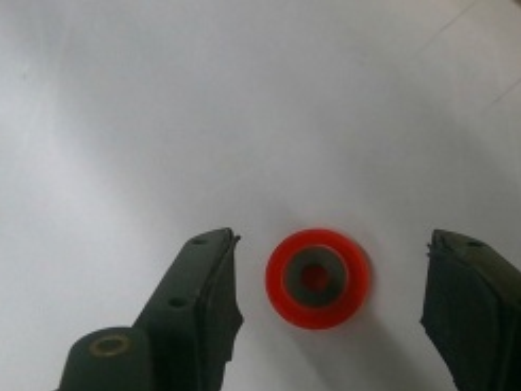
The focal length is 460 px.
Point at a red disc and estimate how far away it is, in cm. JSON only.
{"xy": [315, 298], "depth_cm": 13.1}
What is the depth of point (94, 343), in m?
0.070
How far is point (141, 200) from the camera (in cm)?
15.2
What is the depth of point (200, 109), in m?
0.156
